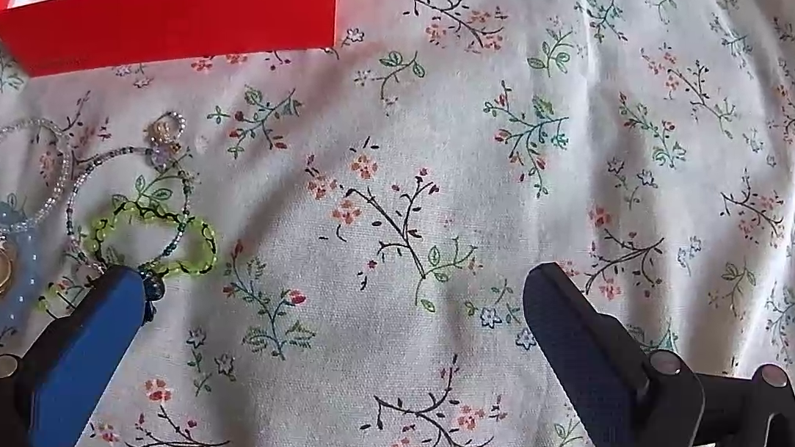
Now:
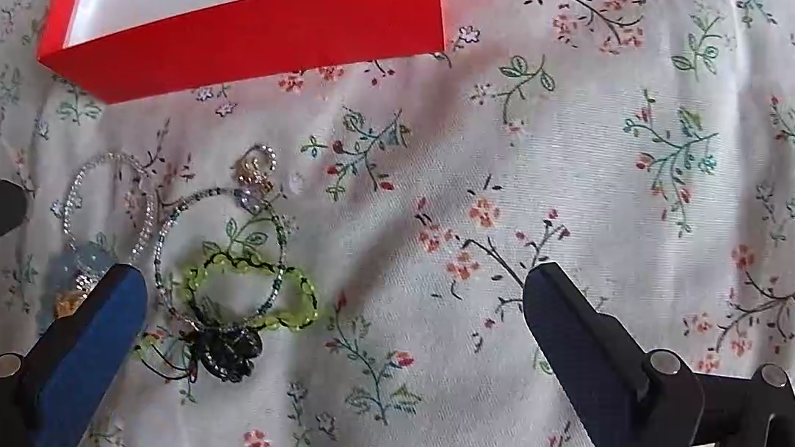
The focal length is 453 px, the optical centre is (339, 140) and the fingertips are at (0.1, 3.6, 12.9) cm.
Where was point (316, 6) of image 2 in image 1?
out of view
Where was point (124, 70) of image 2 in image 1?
[57, 39]
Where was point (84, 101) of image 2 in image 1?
[8, 72]
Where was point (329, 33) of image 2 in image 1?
[240, 19]
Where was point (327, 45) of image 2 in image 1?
[236, 32]
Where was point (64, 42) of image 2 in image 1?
[9, 3]
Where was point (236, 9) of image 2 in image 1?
out of view
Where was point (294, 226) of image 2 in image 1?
[197, 181]
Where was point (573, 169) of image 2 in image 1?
[440, 138]
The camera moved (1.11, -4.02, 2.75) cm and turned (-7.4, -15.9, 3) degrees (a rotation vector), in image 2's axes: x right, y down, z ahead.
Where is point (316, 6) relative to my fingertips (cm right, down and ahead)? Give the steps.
In image 1: out of view, so can't triangulate
Estimated depth ≈ 15.4 cm
Right of the camera = (x - centre x) * depth / focal length = (316 - 339) * 15.4 / 453 = -0.8 cm
Down from the camera = (y - centre y) * depth / focal length = (6 - 140) * 15.4 / 453 = -4.6 cm
From the fingertips = (right, down, depth) - fingertips = (-0.8, -4.6, 15.4) - (0.1, 3.6, 12.9) = (-0.9, -8.2, 2.5) cm
Between the fingers? no
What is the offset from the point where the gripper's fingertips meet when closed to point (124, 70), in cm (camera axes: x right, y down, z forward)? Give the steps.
In image 1: (57, 39)
Lens distortion: too large to triangulate
Estimated depth ≈ 19.1 cm
Right of the camera ≈ -10.0 cm
Down from the camera ≈ -3.2 cm
From the fingertips = (right, down, depth) - fingertips = (-10.0, -3.2, 19.1) - (0.1, 3.6, 12.9) = (-10.1, -6.8, 6.2) cm
Between the fingers? no
